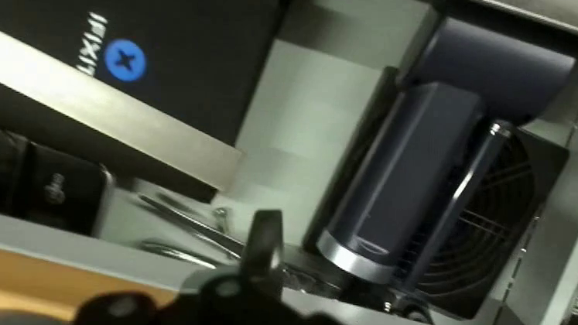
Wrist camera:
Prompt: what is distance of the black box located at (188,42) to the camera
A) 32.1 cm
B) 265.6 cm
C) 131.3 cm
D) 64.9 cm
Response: A) 32.1 cm

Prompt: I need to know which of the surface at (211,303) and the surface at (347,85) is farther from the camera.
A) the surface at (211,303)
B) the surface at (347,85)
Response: B) the surface at (347,85)

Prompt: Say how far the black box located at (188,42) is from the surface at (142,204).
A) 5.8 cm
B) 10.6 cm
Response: B) 10.6 cm

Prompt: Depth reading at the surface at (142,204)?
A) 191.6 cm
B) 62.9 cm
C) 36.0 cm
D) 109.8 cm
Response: C) 36.0 cm

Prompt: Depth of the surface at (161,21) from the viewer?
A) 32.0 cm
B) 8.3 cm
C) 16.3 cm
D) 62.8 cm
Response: A) 32.0 cm

